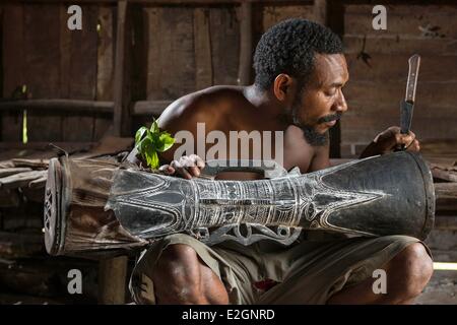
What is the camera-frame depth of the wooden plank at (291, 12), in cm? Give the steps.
Opposite edges: (262, 18), (312, 16)
Physical span across the view ≈ 34.0 cm
Apparent span = sqrt((312 - 262)^2 + (18 - 16)^2) = 50 px
Focal length ≈ 680 px
Distance = focal length * physical span / apparent span = 680 * 34.0 / 50 = 462.4 cm
